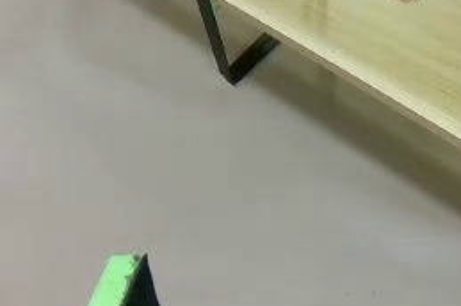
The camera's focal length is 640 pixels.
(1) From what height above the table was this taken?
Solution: ~609 millimeters
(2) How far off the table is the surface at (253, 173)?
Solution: ~0 millimeters
